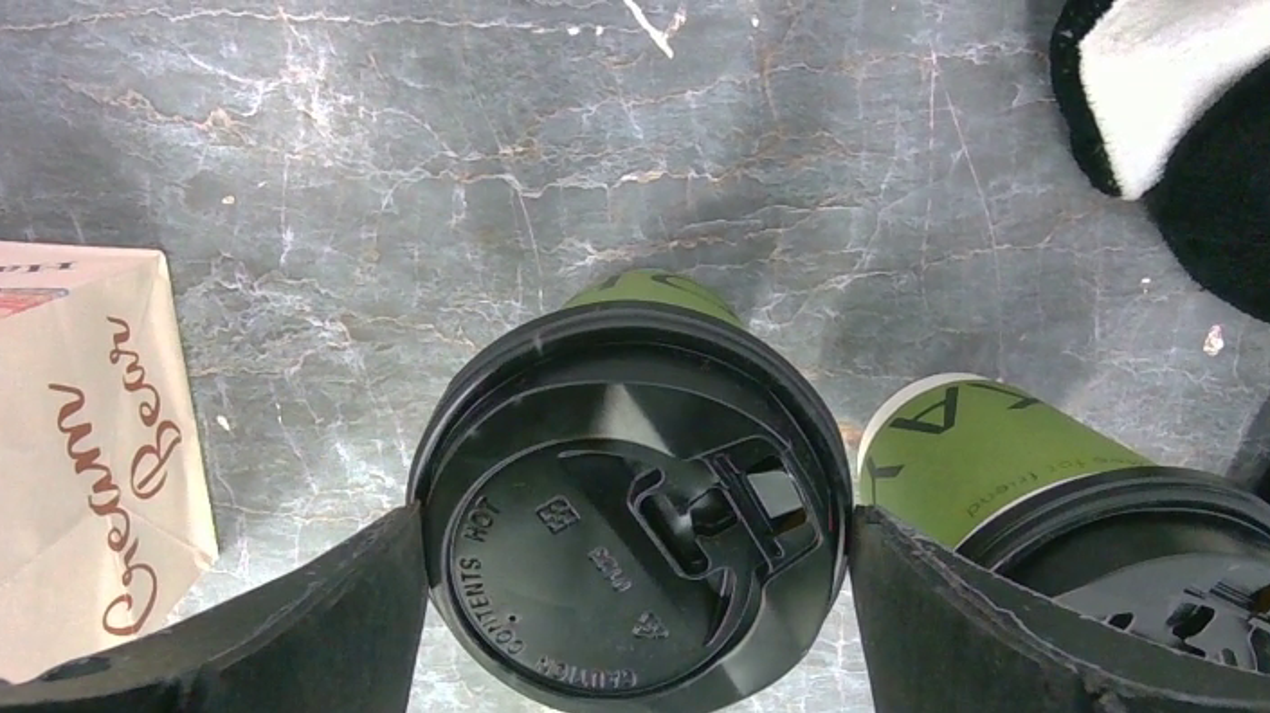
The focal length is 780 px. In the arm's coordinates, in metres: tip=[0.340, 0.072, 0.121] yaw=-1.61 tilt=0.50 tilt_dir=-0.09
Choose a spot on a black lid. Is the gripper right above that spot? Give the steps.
Black lid: pixel (633, 490)
Going straight down, the gripper lands at: (640, 522)
Offset right in the image ≈ -0.001 m
Offset up in the image ≈ 0.011 m
Image right, in the arm's axes = (cos(yaw), sin(yaw)) = (cos(-1.61), sin(-1.61)) = (-0.039, -0.999)
Image up, in the arm's axes = (-sin(yaw), cos(yaw)) = (0.999, -0.039)
Move = offset right × image right + offset up × image up = -0.001 × (-0.039, -0.999) + 0.011 × (0.999, -0.039) = (0.011, 0.001) m
Goal = tip + move = (0.340, 0.072) + (0.011, 0.001) = (0.351, 0.073) m
Distance to move = √(0.011² + 0.001²) = 0.011 m
Lined up (within 0.02 m)? 0.011 < 0.02, so yes
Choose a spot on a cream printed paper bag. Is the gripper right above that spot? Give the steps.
Cream printed paper bag: pixel (49, 512)
Going straight down, the gripper lands at: (640, 522)
Offset right in the image ≈ -0.146 m
Offset up in the image ≈ -0.019 m
Image right, in the arm's axes = (cos(yaw), sin(yaw)) = (cos(-1.61), sin(-1.61)) = (-0.039, -0.999)
Image up, in the arm's axes = (-sin(yaw), cos(yaw)) = (0.999, -0.039)
Move = offset right × image right + offset up × image up = -0.146 × (-0.039, -0.999) + (-0.019) × (0.999, -0.039) = (-0.013, 0.147) m
Goal = tip + move = (0.340, 0.072) + (-0.013, 0.147) = (0.327, 0.219) m
Distance to move = √((-0.013)² + 0.147²) = 0.148 m
Lined up (within 0.02 m)? 0.148 ≥ 0.02, so no
